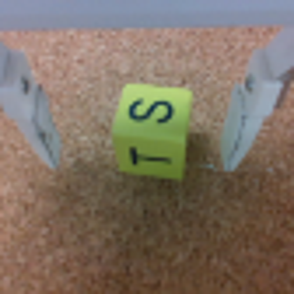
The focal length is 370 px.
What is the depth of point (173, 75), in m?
0.227
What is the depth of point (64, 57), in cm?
24.2
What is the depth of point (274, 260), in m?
0.163
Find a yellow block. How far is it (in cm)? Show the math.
Pixel: (148, 131)
Opposite edges: (145, 172), (155, 88)
Apparent size = √((155 - 145)² + (172 - 88)²) = 85 px
Actual size ≈ 4.0 cm
Distance = focal length × actual size / apparent size = 370 × 4.0 / 85 = 17.4 cm
